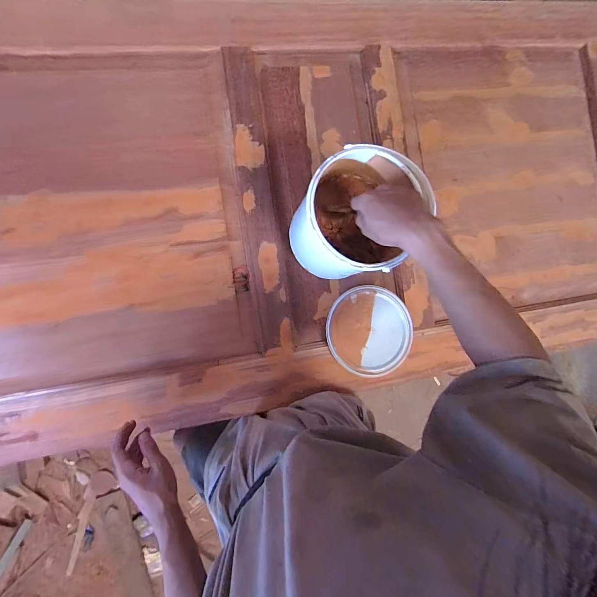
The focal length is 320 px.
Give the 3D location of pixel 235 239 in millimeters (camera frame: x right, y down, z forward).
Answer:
(-122, -115, 606)

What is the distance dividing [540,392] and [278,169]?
21.40 inches

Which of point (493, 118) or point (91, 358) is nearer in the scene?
point (91, 358)

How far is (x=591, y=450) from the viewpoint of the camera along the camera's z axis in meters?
0.276

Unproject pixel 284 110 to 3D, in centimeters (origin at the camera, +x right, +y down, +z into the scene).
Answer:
(-2.9, -38.8, 63.7)

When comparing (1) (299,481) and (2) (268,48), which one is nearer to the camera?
(1) (299,481)

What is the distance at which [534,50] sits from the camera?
717 mm

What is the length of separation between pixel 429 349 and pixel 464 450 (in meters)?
0.422

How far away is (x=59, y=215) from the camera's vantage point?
55.5 centimetres

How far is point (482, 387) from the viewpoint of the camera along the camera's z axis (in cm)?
35.6

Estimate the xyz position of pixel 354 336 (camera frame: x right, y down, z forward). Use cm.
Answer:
(11.2, 7.5, 64.0)

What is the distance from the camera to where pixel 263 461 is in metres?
0.475

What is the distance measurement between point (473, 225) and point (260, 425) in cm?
62.4

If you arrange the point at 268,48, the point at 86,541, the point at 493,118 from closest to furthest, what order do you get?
1. the point at 268,48
2. the point at 493,118
3. the point at 86,541

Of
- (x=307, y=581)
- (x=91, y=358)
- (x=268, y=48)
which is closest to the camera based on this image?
(x=307, y=581)

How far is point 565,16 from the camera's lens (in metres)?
0.776

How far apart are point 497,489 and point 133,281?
587mm

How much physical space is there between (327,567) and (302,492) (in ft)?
0.254

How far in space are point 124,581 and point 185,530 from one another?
4.732 feet

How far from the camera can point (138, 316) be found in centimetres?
57.0

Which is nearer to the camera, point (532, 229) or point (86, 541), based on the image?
point (532, 229)

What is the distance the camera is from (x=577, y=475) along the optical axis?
24.7 cm

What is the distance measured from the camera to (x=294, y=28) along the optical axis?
0.645 meters
